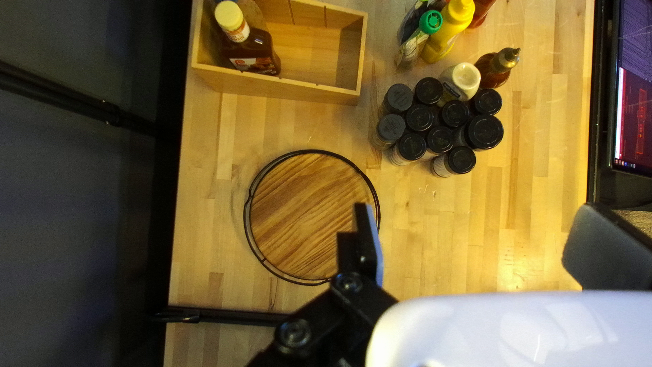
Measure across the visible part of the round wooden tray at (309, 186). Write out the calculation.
Physical size ≈ 24.5 cm
Edges: (261, 262), (352, 163)
Size in pixels = √((352 - 261)² + (262 - 163)²) = 134 px
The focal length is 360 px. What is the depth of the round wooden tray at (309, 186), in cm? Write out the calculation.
Depth = focal length · physical size / size in pixels = 360 · 24.5 / 134 = 65.8 cm
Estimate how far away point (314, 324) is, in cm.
9.8
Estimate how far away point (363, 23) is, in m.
0.616
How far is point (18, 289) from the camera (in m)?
0.529
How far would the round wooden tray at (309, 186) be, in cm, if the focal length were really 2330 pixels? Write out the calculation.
Depth = focal length · physical size / size in pixels = 2330 · 24.5 / 134 = 426.0 cm
